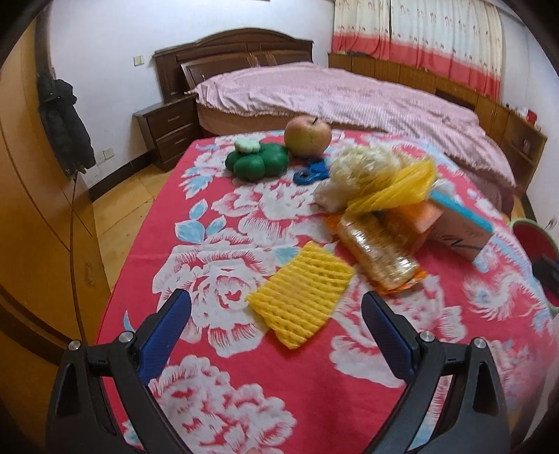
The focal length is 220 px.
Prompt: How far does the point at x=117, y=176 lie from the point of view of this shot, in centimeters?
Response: 141.9 cm

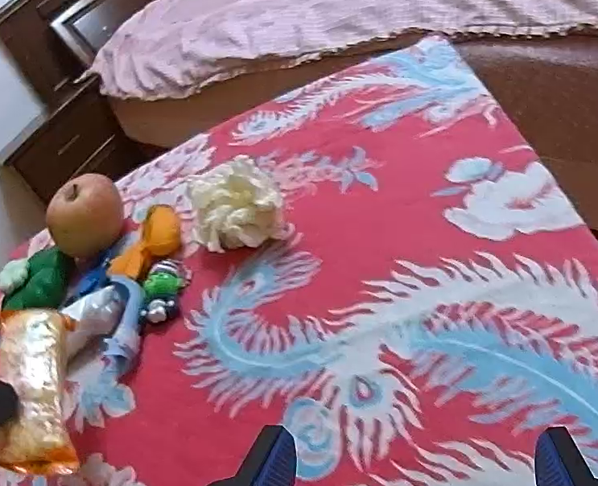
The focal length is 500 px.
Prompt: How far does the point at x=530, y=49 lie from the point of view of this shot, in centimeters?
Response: 58.0 cm

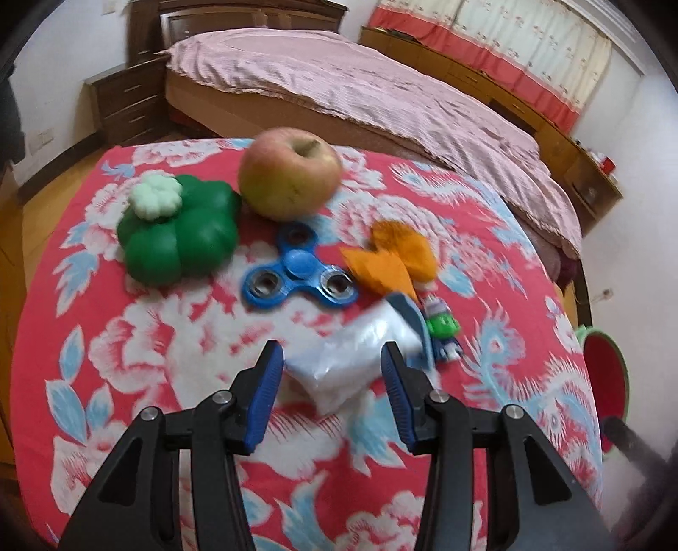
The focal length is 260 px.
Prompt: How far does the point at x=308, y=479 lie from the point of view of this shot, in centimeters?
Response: 10.5 cm

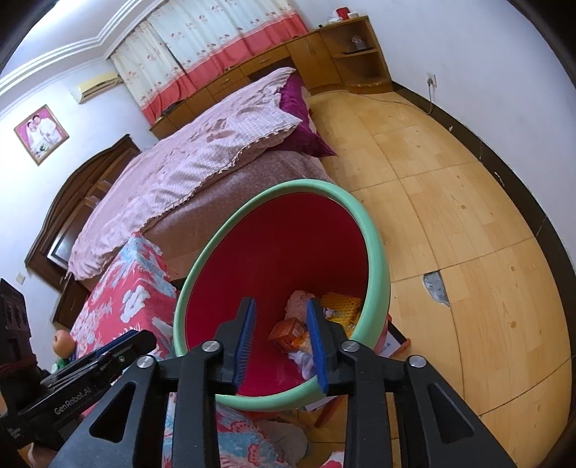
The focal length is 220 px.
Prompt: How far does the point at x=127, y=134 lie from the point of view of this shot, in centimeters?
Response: 217.8 cm

